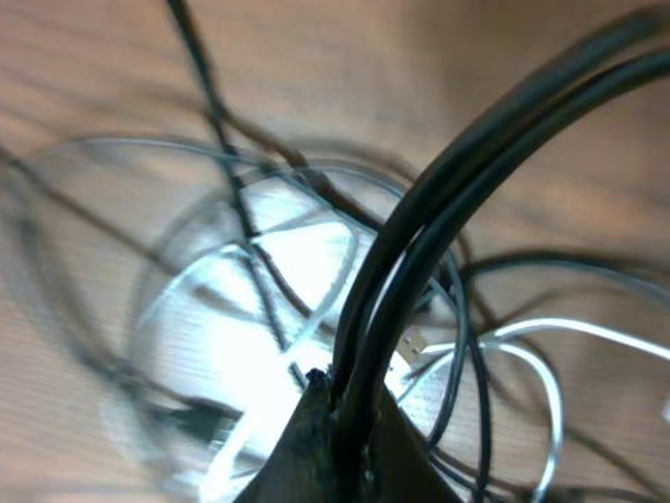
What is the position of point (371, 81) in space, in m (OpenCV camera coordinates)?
(0.013, -0.060, 0.159)

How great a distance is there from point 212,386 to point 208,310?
0.139ft

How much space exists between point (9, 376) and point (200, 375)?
11.4 cm

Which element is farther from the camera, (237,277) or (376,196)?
(237,277)

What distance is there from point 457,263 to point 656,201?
0.072 metres

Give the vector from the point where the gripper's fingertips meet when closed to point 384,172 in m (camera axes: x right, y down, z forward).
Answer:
(0.018, -0.064, 0.075)

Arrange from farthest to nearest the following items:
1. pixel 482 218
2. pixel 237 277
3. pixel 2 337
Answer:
pixel 2 337
pixel 237 277
pixel 482 218

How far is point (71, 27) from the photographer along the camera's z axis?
0.168m

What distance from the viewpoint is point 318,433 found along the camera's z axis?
6.8cm

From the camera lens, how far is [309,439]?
6.6 cm

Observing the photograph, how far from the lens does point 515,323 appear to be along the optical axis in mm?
184

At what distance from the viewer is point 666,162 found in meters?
0.153

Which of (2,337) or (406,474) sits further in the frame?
(2,337)

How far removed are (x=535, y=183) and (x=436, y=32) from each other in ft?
0.207

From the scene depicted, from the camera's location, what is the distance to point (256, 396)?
0.723 ft

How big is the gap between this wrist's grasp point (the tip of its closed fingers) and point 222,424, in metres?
0.157

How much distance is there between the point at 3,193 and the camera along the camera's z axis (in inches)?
7.93

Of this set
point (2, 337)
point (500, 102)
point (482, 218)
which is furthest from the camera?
point (2, 337)

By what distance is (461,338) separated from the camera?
0.189 metres

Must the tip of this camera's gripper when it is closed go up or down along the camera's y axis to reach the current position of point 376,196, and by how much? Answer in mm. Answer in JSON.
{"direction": "up", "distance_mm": 56}

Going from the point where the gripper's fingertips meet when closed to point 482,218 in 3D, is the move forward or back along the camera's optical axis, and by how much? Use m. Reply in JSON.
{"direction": "forward", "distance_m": 0.076}

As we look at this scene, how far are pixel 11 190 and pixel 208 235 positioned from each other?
93 mm

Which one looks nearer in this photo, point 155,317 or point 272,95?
point 272,95

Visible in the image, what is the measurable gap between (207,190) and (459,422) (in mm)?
151

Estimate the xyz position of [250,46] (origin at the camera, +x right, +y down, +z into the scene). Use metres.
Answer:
(-0.030, -0.073, 0.161)

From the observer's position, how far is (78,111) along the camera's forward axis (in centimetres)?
18.1

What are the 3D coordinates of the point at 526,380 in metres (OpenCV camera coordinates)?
(0.082, 0.055, 0.193)
